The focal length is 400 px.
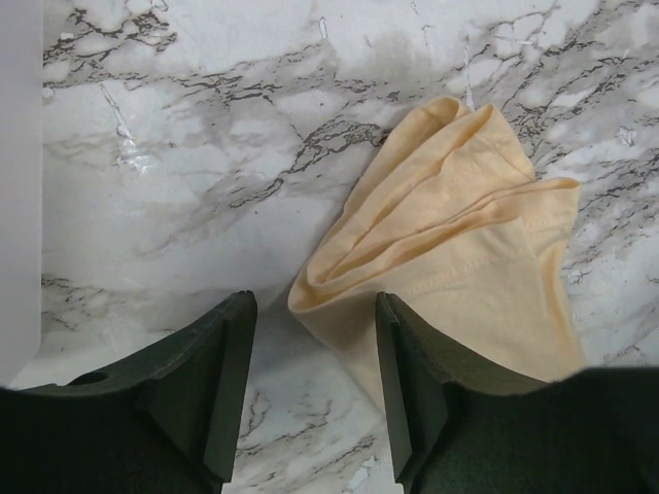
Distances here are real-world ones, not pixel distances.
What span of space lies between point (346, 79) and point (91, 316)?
0.406 ft

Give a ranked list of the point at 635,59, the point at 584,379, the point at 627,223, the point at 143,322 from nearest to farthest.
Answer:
1. the point at 584,379
2. the point at 143,322
3. the point at 635,59
4. the point at 627,223

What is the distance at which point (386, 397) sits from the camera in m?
0.121

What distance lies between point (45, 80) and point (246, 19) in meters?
0.064

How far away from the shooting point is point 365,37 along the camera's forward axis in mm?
143

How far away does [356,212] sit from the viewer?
0.499 ft

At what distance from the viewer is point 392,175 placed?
0.150 meters

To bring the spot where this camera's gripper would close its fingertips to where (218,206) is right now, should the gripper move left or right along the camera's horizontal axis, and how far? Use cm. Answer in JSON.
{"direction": "left", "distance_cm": 3.4}

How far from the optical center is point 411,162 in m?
0.151

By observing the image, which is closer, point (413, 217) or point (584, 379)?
point (584, 379)

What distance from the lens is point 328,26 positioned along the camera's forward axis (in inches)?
5.45

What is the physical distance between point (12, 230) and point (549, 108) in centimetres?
20.6

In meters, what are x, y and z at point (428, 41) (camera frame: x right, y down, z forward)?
(0.036, -0.078, 0.149)

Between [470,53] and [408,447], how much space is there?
14.2 cm

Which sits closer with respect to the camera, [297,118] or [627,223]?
[297,118]

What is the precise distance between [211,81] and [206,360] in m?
0.092

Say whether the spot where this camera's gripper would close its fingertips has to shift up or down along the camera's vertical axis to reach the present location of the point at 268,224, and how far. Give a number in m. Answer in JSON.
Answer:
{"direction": "up", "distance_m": 0.029}

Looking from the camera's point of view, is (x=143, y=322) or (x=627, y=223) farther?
(x=627, y=223)

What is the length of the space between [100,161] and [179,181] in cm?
2.5

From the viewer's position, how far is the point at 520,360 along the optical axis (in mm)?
179

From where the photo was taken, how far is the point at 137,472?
6.4 cm

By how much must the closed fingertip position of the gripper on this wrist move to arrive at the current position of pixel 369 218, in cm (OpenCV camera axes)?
(2.0, -3.1, 0.3)

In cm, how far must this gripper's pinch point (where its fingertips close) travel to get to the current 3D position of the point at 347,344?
2.8

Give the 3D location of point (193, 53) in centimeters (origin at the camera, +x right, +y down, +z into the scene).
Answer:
(-4.5, -6.4, 13.0)

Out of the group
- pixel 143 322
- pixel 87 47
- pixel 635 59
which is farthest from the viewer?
pixel 635 59

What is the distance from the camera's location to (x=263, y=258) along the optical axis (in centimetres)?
15.3

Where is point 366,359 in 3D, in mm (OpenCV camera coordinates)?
(14, 45, 169)
